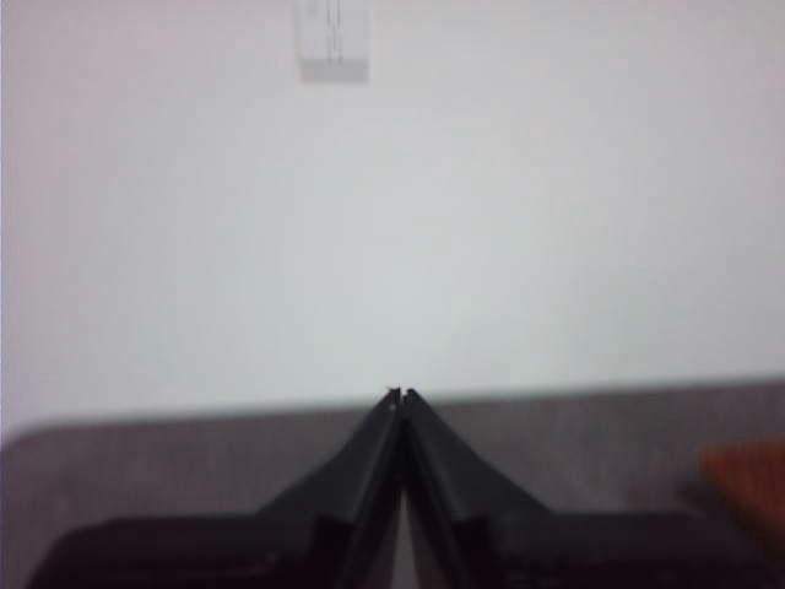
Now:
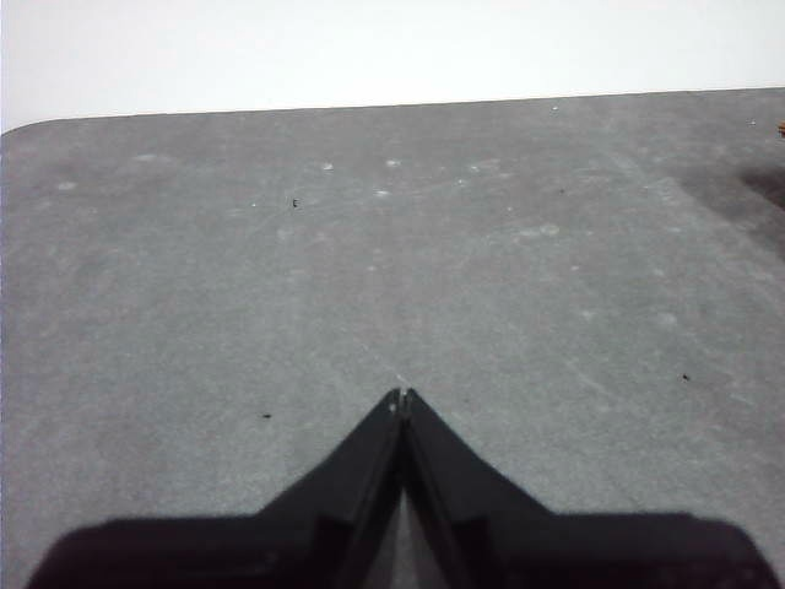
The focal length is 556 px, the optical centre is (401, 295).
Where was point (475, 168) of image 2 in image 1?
hidden
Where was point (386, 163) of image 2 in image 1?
hidden
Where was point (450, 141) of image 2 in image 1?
hidden
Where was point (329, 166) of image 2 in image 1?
hidden
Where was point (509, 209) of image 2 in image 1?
hidden
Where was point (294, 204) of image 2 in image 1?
hidden
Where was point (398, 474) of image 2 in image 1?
on the gripper
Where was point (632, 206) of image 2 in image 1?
hidden
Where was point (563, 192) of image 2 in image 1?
hidden
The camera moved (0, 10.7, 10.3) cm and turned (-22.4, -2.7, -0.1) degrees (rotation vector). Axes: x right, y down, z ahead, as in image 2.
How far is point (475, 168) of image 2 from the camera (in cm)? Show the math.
Match in image 1: hidden, so can't triangulate
Depth ~ 53.5 cm
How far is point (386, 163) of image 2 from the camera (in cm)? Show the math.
Match in image 1: hidden, so can't triangulate
Depth ~ 55.2 cm
